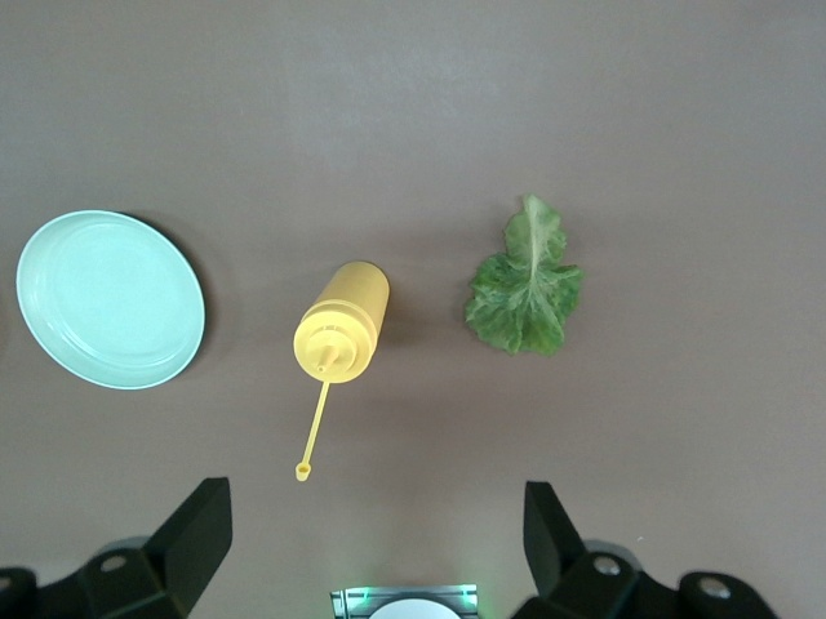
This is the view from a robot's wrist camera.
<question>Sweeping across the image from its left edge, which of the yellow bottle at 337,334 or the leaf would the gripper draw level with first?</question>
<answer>the yellow bottle</answer>
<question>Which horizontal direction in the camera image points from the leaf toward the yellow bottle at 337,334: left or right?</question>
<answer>left</answer>
